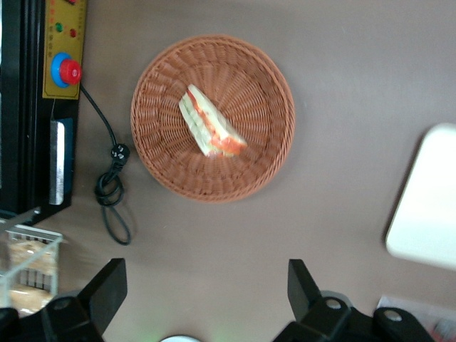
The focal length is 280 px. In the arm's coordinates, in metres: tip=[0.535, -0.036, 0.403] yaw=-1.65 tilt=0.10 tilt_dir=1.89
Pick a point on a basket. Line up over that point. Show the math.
Basket: pixel (243, 82)
Going straight down, the gripper lands at: (240, 161)
Error right in the picture ≈ 0.005 m
Error up in the picture ≈ 0.147 m
Picture right, in the arm's axes = (cos(yaw), sin(yaw)) = (cos(-1.65), sin(-1.65)) = (-0.079, -0.997)
Picture up, in the arm's axes = (-sin(yaw), cos(yaw)) = (0.997, -0.079)
Move = error right * picture right + error up * picture up = 0.005 * (-0.079, -0.997) + 0.147 * (0.997, -0.079) = (0.146, -0.017) m
New position = tip + move = (0.535, -0.036) + (0.146, -0.017) = (0.681, -0.053) m
Distance to move = sqrt(0.146^2 + (-0.017)^2) = 0.147 m
Lined up to begin with (within 0.02 m)? 0.147 >= 0.02, so no
